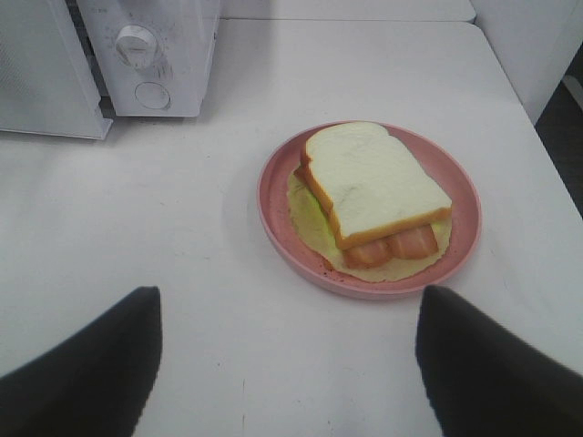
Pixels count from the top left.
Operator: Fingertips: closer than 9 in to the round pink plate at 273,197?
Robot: No
